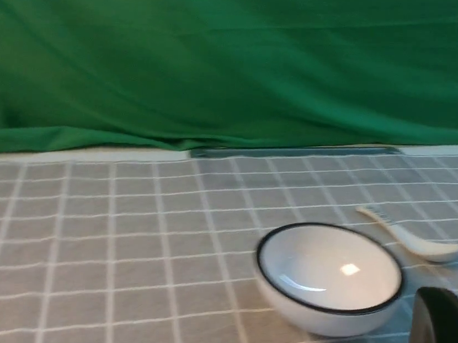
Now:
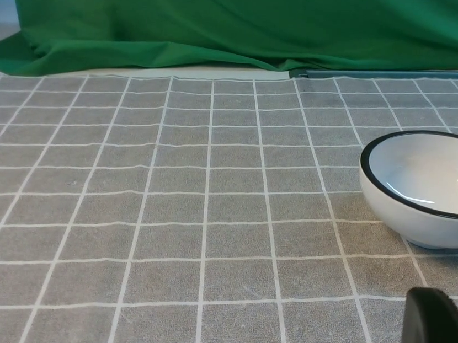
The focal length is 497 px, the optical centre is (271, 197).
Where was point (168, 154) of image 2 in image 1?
[69, 248]
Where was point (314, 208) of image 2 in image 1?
[217, 298]
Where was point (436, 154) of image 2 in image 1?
[324, 242]
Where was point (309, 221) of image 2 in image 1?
[212, 314]
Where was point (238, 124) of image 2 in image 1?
[139, 211]
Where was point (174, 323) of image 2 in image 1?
out of view
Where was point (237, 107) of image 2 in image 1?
[137, 192]
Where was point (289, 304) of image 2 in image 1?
out of view
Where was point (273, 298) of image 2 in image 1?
out of view
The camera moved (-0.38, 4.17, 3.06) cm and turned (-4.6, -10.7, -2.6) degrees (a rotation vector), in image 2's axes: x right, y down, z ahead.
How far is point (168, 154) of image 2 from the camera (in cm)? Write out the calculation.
In image 1: (69, 248)
Lens distortion: small
With the camera's turn undone = (69, 248) rotated by (4.6, 10.7, 2.6) degrees = (170, 200)
Disparity in y = 200 − 154 = 46 px
Pixels from centre = 200 − 197 = 3 px
Depth = (focal length × move down − pixels from centre × move ahead) ÷ disparity = (497 × 4.17 − 3 × 3.06) ÷ 46 = (2072.49 − 9.18) ÷ 46 = 2063.31 ÷ 46 = 44.9 cm
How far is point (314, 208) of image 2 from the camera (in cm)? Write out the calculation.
In image 1: (217, 298)
Lens distortion: small
With the camera's turn undone = (217, 298) rotated by (4.6, 10.7, 2.6) degrees = (307, 256)
Disparity in y = 256 − 208 = 48 px
Pixels from centre = 256 − 197 = 59 px
Depth = (focal length × move down − pixels from centre × move ahead) ÷ disparity = (497 × 4.17 − 59 × 3.06) ÷ 48 = (2072.49 − 180.54) ÷ 48 = 1891.95 ÷ 48 = 39.4 cm
